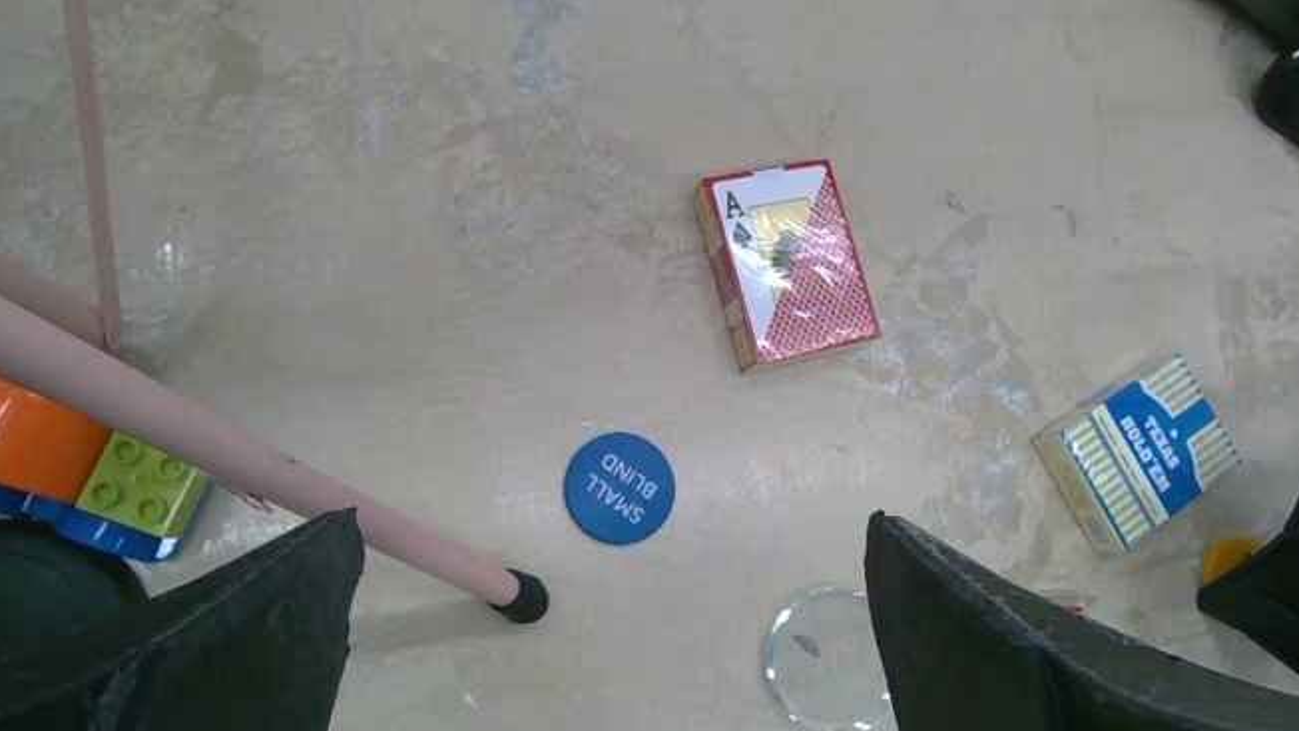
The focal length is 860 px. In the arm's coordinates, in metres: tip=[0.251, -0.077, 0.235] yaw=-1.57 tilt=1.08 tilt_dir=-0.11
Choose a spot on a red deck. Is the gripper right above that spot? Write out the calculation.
Red deck: at (787, 263)
Where the gripper would land: (517, 562)
Offset right in the picture ≈ 0.115 m
Offset up in the picture ≈ 0.135 m
Picture right, in the arm's axes = (cos(yaw), sin(yaw)) = (cos(-1.57), sin(-1.57)) = (0.001, -1.000)
Picture up, in the arm's axes = (-sin(yaw), cos(yaw)) = (1.000, 0.001)
Move = offset right · picture right + offset up · picture up = 0.115 · (0.001, -1.000) + 0.135 · (1.000, 0.001) = (0.135, -0.115) m
Goal = tip + move = (0.251, -0.077) + (0.135, -0.115) = (0.386, -0.192) m
Length of the move = √(0.135² + (-0.115)²) = 0.177 m
Lined up (within 0.02 m)? 0.177 ≥ 0.02, so no
